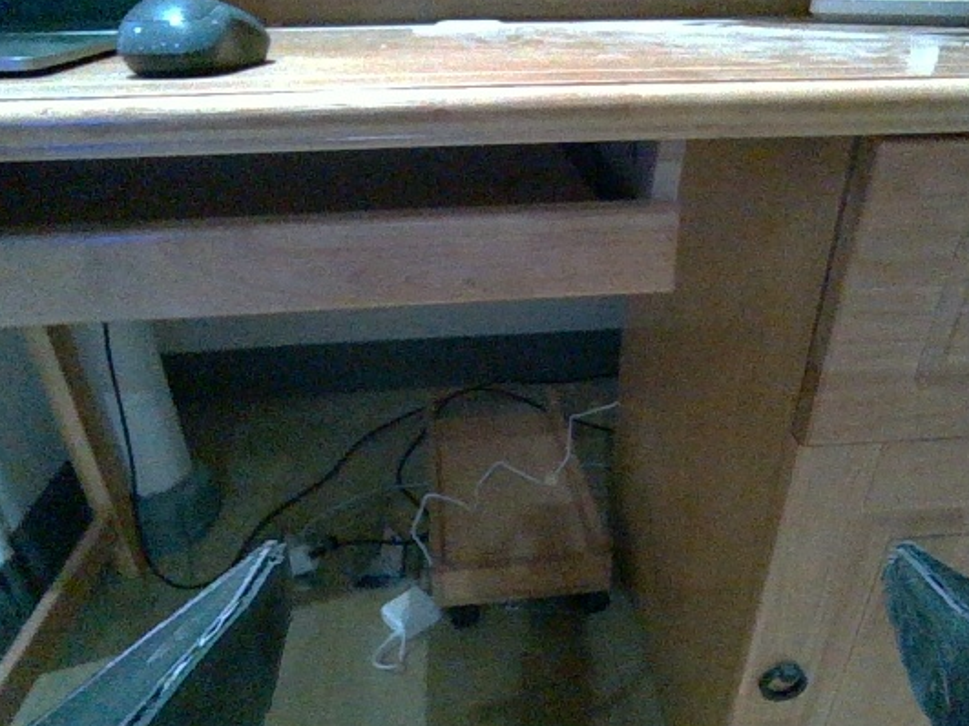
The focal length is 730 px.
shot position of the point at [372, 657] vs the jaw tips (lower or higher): Lower.
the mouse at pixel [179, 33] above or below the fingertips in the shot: Above.
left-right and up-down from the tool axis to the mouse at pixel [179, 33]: Left 18.7 centimetres, then up 5.1 centimetres.
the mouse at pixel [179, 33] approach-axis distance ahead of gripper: 34.5 centimetres.
